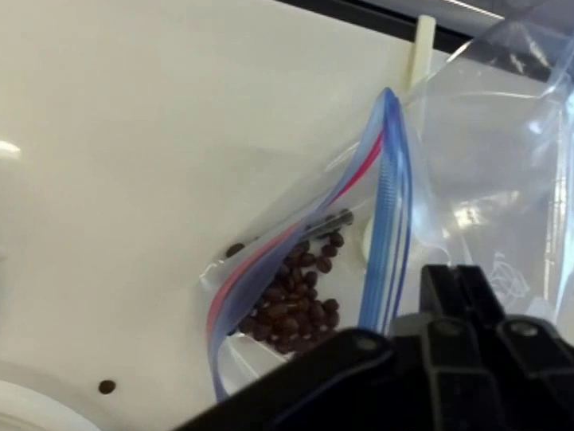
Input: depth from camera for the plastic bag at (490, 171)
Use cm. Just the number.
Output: 33.8
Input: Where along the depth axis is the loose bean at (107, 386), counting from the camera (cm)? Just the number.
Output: 30.8
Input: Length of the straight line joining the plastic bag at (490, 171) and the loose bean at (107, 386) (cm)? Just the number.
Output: 24.3
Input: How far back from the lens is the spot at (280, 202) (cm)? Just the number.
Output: 31.7
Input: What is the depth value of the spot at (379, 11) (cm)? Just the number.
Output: 33.2
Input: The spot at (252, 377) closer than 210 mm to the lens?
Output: no
